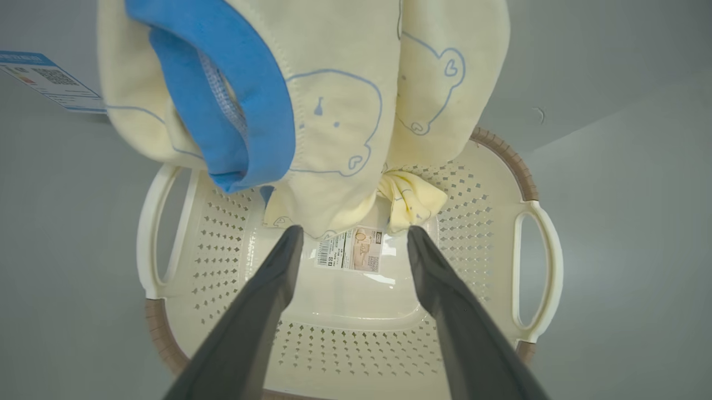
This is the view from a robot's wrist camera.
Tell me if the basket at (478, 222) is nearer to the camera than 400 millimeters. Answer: Yes
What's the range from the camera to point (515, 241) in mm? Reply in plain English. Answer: From the viewpoint of this photo, point (515, 241) is 219 millimeters away.
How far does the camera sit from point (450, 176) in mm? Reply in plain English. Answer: From the lens, point (450, 176) is about 275 millimeters away.
